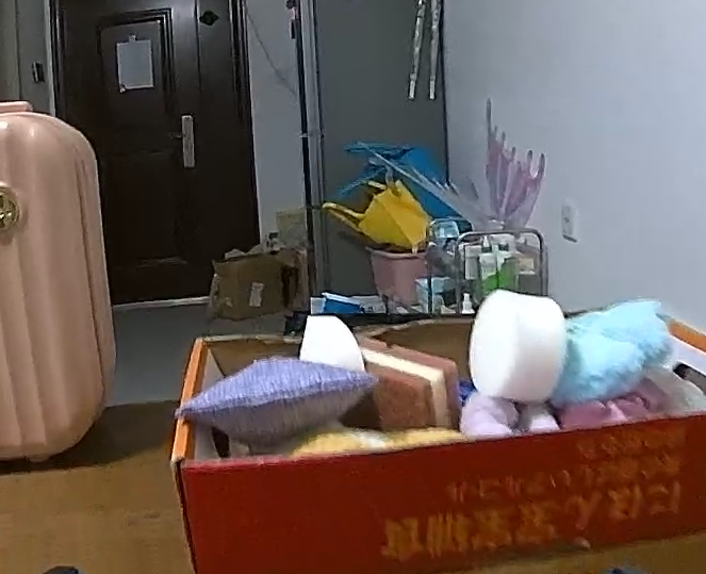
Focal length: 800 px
[request] dist the surface at (502, 92) to the surface at (124, 198)? Roughly is fine.
[reply] Somewhere around 10 feet.
[request] How far apart, point to point, are the surface at (284, 144) and the surface at (132, 222)? Roughly is fine.
[reply] roughly 3 feet
[request] What's the depth of the surface at (502, 92) in this frame? Roughly is fine.
[reply] The surface at (502, 92) sits about 8 feet away.
[request] Verify: the surface at (132, 222) has smaller depth from the camera than the surface at (51, 404). (Y/N)
[reply] N
[request] With the surface at (50, 485) as zero, what's the depth of the surface at (124, 198)? Roughly is fine.
[reply] The gap is 14 feet.
[request] Distance of the surface at (284, 144) from the lens? Roughly is fine.
[reply] The camera is 16 feet from the surface at (284, 144).
[request] how about the surface at (331, 332), is it farther than 0.7 feet from the camera
(Y/N)
[reply] Y
